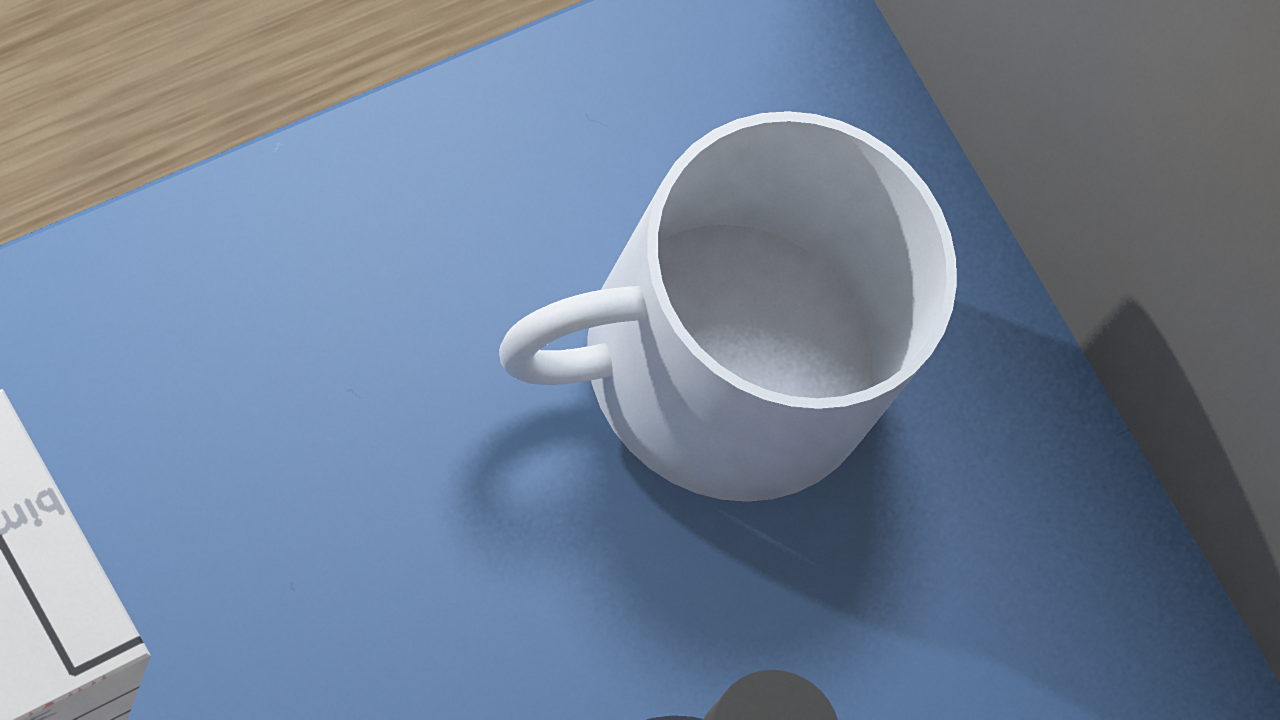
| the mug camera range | 117.0 centimeters. |
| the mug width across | 11.9 centimeters. |
